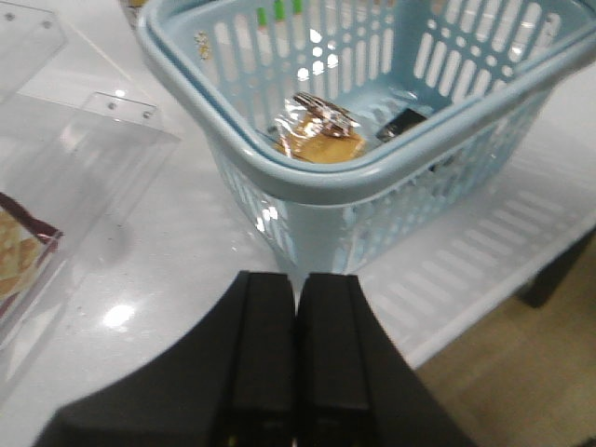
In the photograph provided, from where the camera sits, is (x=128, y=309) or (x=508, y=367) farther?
(x=508, y=367)

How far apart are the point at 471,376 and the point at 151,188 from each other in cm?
93.1

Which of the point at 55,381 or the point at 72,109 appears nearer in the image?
the point at 55,381

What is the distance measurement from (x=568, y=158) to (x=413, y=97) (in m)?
0.175

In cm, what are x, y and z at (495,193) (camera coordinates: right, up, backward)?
(19.7, 1.0, -45.9)

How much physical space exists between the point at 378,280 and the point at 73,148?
1.184ft

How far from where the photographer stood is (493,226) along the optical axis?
435 millimetres

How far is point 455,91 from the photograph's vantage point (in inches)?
19.20

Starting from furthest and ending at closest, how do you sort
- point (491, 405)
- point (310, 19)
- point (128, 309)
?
point (491, 405)
point (310, 19)
point (128, 309)

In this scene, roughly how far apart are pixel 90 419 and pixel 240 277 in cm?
5.2

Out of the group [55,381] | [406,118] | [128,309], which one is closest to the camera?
[55,381]

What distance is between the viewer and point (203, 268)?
413mm

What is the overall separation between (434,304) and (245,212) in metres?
0.191

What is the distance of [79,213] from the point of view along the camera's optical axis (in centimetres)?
45.3

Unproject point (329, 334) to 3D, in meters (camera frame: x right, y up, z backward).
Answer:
(0.006, -0.025, -0.088)

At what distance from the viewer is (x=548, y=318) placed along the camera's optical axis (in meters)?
1.167

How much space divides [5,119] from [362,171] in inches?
19.36

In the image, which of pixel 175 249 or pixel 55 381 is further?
pixel 175 249

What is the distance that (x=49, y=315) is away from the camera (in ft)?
1.273

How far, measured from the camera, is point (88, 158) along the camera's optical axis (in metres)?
0.499

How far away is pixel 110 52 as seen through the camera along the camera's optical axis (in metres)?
0.617

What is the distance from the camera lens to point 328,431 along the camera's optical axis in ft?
0.229

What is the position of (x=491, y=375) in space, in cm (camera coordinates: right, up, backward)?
(45.3, -40.7, -108.4)
